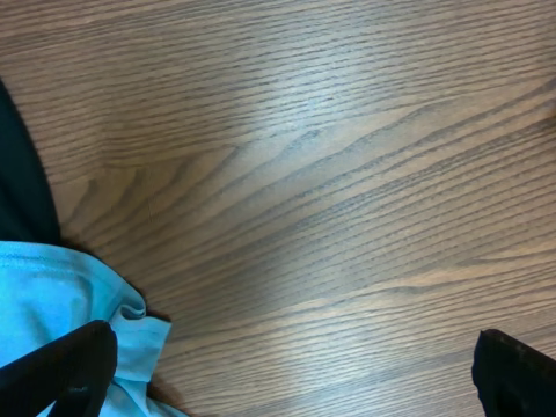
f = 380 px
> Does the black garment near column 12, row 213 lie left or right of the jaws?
Left.
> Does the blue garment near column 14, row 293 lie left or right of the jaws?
Left.
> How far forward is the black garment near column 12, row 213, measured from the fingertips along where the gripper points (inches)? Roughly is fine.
Around 5 inches forward.
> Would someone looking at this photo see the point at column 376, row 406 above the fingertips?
No.
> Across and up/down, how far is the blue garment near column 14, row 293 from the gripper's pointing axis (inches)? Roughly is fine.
Move 7 inches left and 3 inches down.
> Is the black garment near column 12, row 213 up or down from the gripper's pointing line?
Shift down.
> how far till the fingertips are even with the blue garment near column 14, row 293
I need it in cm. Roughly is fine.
Looks like 10 centimetres.
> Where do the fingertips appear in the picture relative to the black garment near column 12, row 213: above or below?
In the picture, the fingertips are below the black garment near column 12, row 213.
